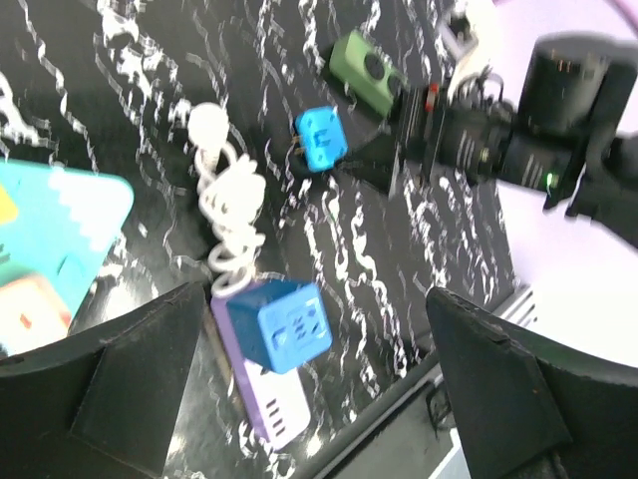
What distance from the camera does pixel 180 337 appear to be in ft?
0.404

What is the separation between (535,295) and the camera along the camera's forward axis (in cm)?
81.8

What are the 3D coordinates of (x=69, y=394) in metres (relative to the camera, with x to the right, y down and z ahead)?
(-0.045, 0.027, 0.069)

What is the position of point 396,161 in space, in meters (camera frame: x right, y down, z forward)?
(0.068, -0.074, 0.350)

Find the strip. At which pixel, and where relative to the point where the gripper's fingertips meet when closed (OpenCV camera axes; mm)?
(274, 409), offset (-42, 139, 218)

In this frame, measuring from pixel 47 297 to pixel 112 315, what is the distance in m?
0.088

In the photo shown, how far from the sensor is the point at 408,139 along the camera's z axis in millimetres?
334

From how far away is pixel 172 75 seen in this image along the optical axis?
35.2 centimetres

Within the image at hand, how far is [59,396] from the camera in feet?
0.217

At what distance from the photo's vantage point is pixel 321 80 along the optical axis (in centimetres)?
46.8

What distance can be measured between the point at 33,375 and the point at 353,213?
0.444 metres

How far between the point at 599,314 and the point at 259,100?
746 millimetres

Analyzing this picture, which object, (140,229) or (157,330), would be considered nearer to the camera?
(157,330)

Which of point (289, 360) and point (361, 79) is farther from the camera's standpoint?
point (361, 79)

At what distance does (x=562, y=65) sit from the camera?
0.261 metres

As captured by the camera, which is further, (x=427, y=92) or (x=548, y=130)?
(x=427, y=92)

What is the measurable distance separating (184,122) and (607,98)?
0.336 meters

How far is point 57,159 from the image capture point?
0.292m
